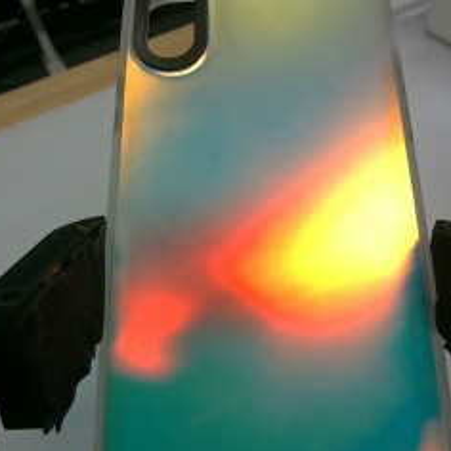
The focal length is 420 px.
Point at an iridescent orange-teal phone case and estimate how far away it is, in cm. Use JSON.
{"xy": [270, 362], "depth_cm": 8.4}
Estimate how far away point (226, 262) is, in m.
0.088
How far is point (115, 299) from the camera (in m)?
0.088
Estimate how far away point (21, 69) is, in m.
1.659
